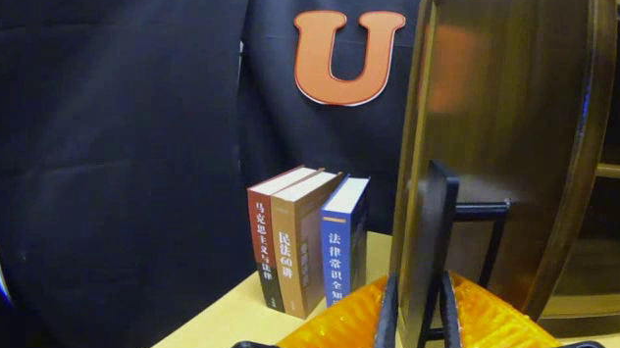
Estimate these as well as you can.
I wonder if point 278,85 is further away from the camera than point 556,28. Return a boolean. true
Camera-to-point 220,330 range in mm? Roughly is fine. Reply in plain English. I'd say 451 mm.
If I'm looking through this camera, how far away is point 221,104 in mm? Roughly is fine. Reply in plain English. Looks like 798 mm.
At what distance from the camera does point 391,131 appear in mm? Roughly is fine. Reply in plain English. About 749 mm from the camera.
